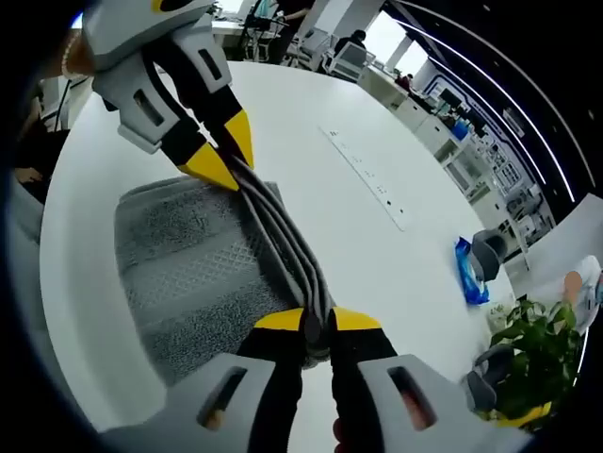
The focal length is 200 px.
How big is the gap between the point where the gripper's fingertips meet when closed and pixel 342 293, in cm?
9.7

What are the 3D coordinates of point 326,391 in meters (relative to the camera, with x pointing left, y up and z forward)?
(-0.015, -0.172, 0.146)

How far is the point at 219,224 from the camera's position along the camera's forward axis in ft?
0.528

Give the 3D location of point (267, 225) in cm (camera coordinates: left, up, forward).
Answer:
(3.2, -0.3, 14.1)

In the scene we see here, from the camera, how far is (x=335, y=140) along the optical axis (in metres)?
0.401

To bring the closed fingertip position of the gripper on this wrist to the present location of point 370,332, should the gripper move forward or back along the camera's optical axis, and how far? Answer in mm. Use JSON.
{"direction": "back", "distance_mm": 51}

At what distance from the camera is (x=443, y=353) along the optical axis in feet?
0.721

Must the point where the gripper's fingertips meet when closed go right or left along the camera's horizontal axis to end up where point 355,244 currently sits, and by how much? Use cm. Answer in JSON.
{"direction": "right", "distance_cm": 4.8}

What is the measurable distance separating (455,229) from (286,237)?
1.714ft

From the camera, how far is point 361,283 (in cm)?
23.5

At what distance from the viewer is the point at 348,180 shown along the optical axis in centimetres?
33.6

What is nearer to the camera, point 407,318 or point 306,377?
point 306,377

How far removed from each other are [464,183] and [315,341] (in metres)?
2.573

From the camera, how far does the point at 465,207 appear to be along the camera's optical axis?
0.609 meters

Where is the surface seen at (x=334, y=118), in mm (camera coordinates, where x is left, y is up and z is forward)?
(-60, 265, 470)

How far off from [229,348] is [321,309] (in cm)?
7.5

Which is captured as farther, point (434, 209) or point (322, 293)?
point (434, 209)

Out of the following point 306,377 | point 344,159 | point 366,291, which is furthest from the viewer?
point 344,159

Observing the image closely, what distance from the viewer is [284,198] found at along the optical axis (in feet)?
0.840

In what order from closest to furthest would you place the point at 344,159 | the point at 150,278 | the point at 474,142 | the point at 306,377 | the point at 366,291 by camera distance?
the point at 150,278
the point at 306,377
the point at 366,291
the point at 344,159
the point at 474,142

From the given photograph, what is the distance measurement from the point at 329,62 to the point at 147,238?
286.5 cm

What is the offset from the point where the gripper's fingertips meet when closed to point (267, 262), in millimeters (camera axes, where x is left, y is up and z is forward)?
(47, 22, 26)

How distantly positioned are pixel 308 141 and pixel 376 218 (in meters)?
0.189

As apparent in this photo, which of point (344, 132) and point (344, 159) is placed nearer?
point (344, 159)

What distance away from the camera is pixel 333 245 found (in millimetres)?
249

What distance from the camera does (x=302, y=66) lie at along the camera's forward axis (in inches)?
109.80

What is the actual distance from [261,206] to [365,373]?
0.122 meters
